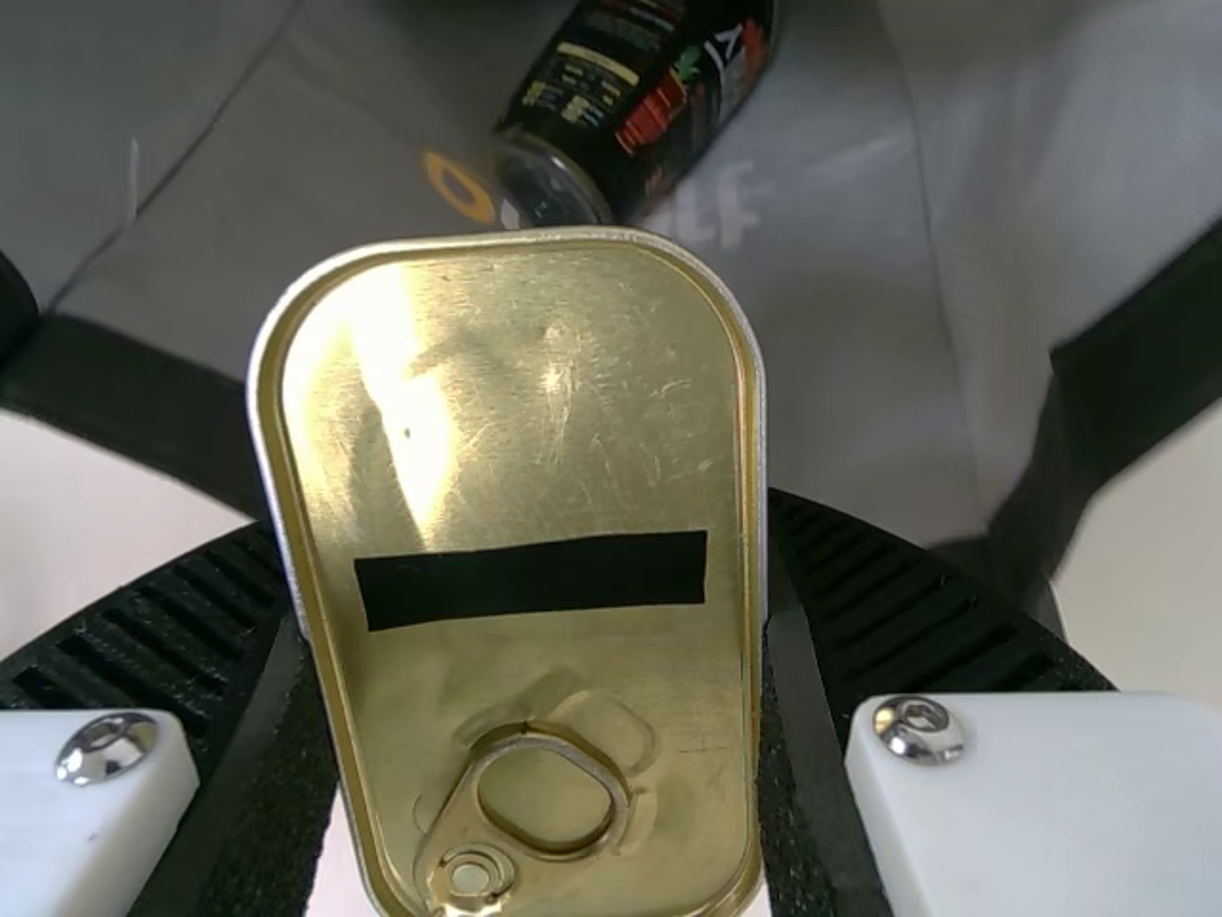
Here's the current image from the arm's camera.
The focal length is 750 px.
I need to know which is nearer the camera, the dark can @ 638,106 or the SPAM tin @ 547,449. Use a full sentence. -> From the camera's viewpoint, the closer of the dark can @ 638,106 and the SPAM tin @ 547,449 is the SPAM tin.
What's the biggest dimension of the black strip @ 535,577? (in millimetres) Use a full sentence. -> The overall length of the black strip @ 535,577 works out to 41 millimetres.
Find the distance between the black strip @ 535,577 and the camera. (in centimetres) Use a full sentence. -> The distance between the lens and the black strip @ 535,577 is 9.0 centimetres.
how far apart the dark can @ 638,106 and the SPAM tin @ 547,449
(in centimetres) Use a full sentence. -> The 3D distance between the dark can @ 638,106 and the SPAM tin @ 547,449 comes to 22.3 centimetres.
